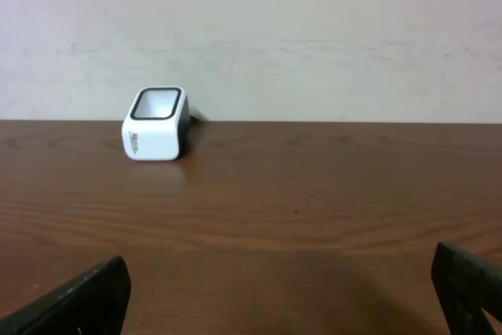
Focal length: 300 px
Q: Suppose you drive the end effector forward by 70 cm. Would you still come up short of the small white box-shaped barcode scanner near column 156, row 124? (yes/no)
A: No
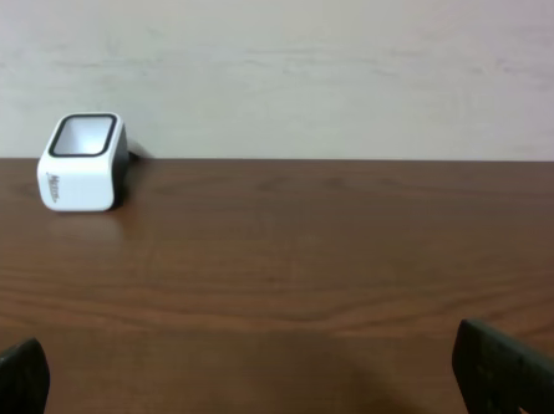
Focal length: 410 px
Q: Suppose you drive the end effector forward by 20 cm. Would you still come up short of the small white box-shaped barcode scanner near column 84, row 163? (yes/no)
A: Yes
